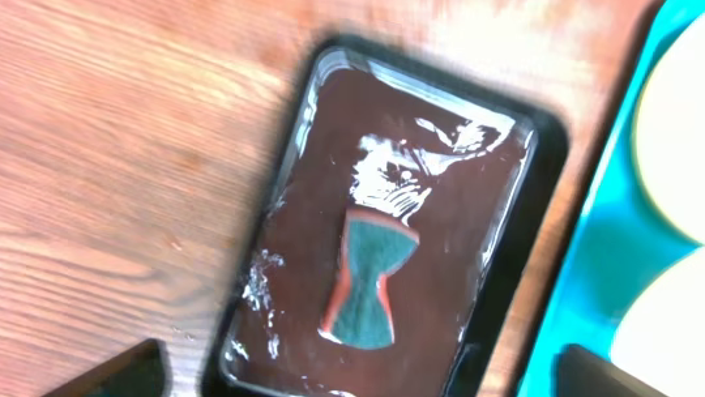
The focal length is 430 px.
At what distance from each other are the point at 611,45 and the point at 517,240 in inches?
6.64

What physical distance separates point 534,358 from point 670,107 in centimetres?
22.5

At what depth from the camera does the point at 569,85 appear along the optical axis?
32.4 centimetres

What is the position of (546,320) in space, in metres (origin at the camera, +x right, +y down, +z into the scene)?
(0.153, 0.097, 0.327)

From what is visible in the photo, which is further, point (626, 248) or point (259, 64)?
point (626, 248)

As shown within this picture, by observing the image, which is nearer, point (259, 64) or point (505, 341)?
point (259, 64)

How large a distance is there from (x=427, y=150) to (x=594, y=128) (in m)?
0.135

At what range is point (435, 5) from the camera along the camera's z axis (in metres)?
0.313

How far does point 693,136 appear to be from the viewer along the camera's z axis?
1.083 ft

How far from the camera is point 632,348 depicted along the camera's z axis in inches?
13.05

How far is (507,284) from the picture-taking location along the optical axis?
0.316m

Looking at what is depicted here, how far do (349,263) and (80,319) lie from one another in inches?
7.90

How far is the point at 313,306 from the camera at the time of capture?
0.317m

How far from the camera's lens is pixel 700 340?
1.095 ft

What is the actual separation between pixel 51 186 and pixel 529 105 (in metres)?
0.351

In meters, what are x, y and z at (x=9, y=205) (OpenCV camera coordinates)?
(-0.241, 0.005, 0.300)

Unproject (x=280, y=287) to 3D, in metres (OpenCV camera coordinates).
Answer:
(-0.054, 0.067, 0.314)

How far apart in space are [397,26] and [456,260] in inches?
7.06

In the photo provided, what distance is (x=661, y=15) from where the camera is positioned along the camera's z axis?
1.038 feet

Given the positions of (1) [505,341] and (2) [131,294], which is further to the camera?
(1) [505,341]

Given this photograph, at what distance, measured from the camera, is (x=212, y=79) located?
1.001ft
